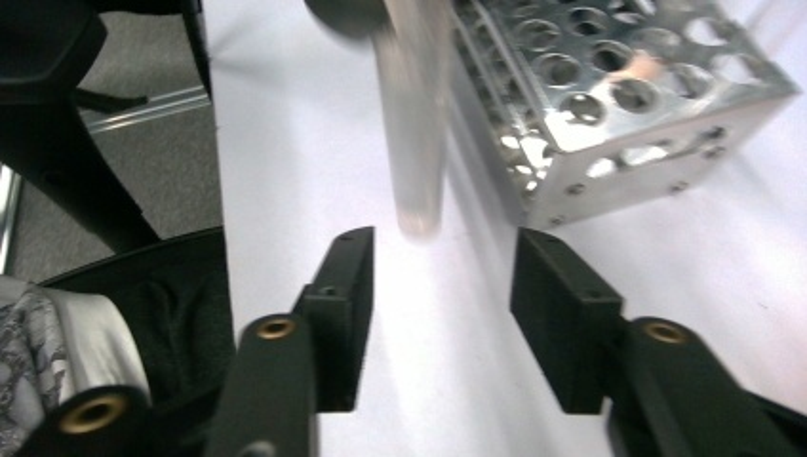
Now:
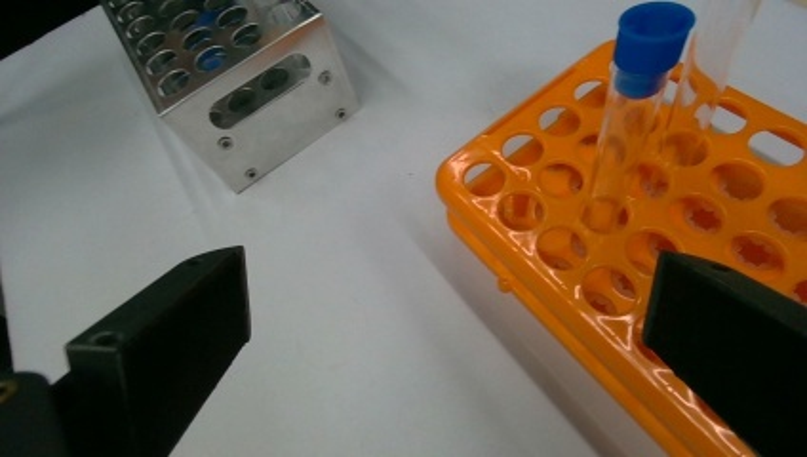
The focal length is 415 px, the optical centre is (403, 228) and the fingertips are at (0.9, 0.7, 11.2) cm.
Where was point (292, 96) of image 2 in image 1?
[672, 163]
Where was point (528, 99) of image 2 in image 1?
out of view
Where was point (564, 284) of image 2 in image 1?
out of view
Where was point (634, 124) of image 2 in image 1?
out of view
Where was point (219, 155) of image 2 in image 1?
[556, 198]
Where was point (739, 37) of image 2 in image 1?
out of view
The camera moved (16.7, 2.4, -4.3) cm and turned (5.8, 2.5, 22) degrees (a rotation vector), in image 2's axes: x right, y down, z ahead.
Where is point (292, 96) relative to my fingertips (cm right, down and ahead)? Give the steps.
In image 1: (672, 163)
Lens distortion: small
Corrected for the turn = (672, 163) rotated by (-5.8, -2.5, -22) degrees = (608, 118)
Parallax in x = 608 - 292 = 316 px
Pixels from centre = 608 - 403 = 205 px
Depth = (focal length · move right - pixels from centre · move ahead) / parallax = (415 · 16.7 - 205 · (-4.3)) / 316 = (6930.5 - (-881.5)) / 316 = 7812 / 316 = 24.7 cm
Right of the camera = (x - centre x) · depth / focal length = (292 - 403) · 24.7 / 415 = -6.6 cm
Down from the camera = (y - centre y) · depth / focal length = (96 - 228) · 24.7 / 415 = -7.9 cm
Offset = (right, down, depth) - fingertips = (-6.6, -7.9, 24.7) - (0.9, 0.7, 11.2) = (-7.5, -8.6, 13.5) cm
Between the fingers? no
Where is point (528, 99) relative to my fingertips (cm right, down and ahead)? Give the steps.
In image 1: out of view, so can't triangulate
Depth by eye ≈ 19.5 cm
Right of the camera = (x - centre x) · depth / focal length = (528 - 403) · 19.5 / 415 = 5.9 cm
Down from the camera = (y - centre y) · depth / focal length = (99 - 228) · 19.5 / 415 = -6.1 cm
Offset = (right, down, depth) - fingertips = (5.9, -6.1, 19.5) - (0.9, 0.7, 11.2) = (5.0, -6.8, 8.3) cm
Between the fingers? no
